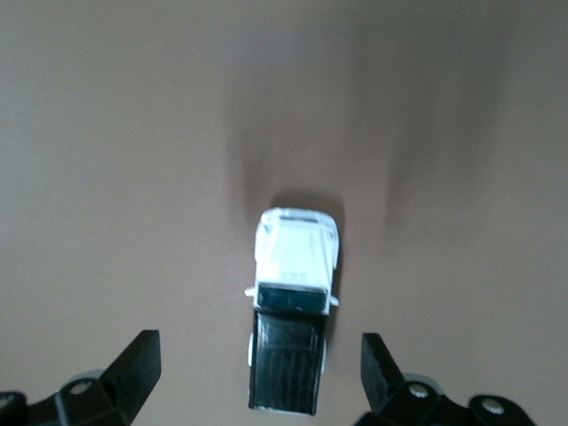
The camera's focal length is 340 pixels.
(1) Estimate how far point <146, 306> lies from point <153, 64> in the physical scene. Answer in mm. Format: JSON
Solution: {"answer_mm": 173}
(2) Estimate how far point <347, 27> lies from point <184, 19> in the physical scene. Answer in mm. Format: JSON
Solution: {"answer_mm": 101}
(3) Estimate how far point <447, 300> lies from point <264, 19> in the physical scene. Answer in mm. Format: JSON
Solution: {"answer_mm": 220}
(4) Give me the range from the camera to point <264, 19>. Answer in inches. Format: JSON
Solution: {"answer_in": 8.2}
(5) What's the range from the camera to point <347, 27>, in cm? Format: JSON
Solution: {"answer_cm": 20.5}
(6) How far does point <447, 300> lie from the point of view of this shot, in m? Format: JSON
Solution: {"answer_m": 0.239}
